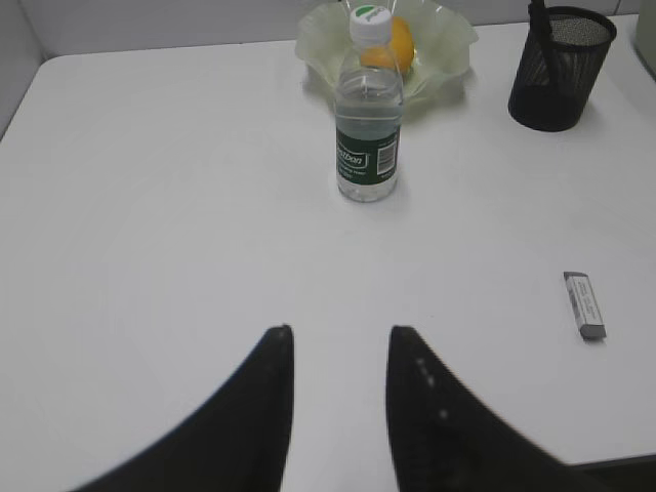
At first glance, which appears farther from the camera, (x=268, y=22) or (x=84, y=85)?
(x=268, y=22)

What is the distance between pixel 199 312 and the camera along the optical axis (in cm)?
40.6

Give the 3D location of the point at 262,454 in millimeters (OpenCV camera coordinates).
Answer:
(-10, 36, 81)

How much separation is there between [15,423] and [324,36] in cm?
51.3

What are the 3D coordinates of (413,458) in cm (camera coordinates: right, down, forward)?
(1.5, 4.1, 9.0)

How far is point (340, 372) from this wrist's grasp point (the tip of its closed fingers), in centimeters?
25.9

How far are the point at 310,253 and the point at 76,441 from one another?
0.722 ft

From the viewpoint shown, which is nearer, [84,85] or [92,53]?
[84,85]

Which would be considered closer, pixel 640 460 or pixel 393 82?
pixel 640 460

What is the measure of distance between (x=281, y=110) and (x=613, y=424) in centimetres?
44.0

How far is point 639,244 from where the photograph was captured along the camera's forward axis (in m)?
0.444

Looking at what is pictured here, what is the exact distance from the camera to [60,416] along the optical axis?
352 millimetres

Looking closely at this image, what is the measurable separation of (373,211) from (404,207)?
0.030 m

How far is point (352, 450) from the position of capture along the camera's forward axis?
0.333 metres

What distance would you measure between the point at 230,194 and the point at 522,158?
0.300 metres

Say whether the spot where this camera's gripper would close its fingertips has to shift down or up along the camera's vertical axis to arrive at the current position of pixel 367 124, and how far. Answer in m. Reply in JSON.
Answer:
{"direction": "up", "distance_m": 0.122}

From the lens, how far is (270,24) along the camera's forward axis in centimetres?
67.6

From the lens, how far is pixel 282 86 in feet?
2.032

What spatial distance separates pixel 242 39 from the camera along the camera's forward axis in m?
0.687

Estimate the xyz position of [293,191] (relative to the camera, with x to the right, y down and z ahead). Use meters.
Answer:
(-0.034, -0.037, 0.497)

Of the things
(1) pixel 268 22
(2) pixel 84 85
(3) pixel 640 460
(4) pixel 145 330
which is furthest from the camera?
(1) pixel 268 22

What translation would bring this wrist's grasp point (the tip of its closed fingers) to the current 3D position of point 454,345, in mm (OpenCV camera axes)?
(93, 53, 263)

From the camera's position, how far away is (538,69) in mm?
512

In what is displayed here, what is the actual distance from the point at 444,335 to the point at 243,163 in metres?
0.271

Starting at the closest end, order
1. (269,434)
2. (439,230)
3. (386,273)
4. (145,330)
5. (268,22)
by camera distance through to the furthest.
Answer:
(269,434)
(145,330)
(386,273)
(439,230)
(268,22)

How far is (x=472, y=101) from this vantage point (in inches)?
23.19

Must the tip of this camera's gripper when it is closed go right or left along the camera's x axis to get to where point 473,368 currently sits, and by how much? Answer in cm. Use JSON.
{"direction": "right", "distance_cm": 10.3}
